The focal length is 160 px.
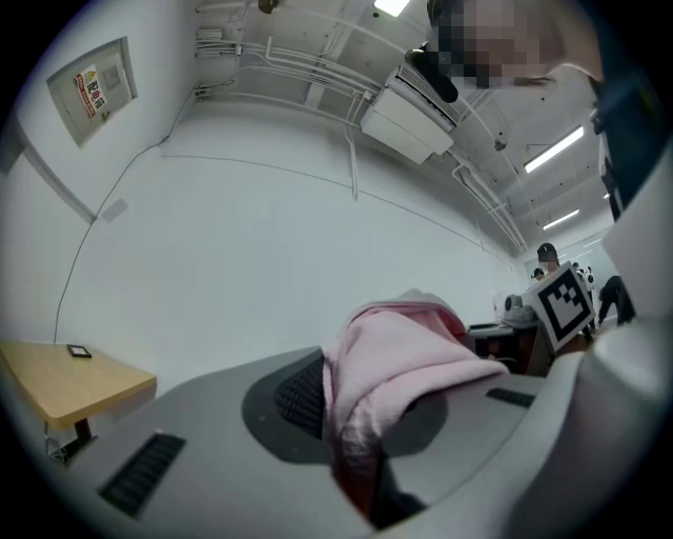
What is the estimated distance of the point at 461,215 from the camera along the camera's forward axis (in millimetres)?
2094

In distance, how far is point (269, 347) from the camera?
0.704m

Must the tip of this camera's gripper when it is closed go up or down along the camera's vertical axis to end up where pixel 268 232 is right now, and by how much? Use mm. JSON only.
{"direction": "up", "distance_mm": 264}

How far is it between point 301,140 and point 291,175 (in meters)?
0.504

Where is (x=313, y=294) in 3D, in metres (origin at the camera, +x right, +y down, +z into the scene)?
(-0.128, 0.149, 0.877)

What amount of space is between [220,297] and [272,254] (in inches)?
14.20

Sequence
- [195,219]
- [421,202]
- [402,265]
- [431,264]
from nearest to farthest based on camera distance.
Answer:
1. [195,219]
2. [402,265]
3. [431,264]
4. [421,202]

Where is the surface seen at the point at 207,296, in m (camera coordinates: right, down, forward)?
(-0.647, 0.143, 0.660)

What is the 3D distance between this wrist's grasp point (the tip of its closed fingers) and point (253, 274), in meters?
0.809

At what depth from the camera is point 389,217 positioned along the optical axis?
1.317 metres

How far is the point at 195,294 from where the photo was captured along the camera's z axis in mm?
635

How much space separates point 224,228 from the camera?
781mm

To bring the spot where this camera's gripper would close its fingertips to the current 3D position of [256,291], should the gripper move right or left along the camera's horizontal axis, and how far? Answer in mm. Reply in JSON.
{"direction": "left", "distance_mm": 426}

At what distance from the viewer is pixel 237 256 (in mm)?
773

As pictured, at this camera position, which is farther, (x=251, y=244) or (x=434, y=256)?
(x=434, y=256)

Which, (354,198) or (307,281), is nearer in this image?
(307,281)

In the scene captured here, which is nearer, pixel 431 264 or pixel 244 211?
pixel 244 211

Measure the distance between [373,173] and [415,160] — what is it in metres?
0.673

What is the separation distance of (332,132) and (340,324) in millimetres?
1896

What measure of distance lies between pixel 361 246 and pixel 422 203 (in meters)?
1.167

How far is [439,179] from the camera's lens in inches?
85.30

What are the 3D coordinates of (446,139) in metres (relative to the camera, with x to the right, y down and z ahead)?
(1.208, -1.417, 1.247)

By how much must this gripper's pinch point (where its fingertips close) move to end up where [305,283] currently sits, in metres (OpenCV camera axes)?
(-0.184, 0.036, 0.766)

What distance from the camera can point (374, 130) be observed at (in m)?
1.292

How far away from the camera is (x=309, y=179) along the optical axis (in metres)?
1.106

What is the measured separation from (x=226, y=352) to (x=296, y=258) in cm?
61.4

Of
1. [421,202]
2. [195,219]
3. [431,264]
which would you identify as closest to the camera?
[195,219]
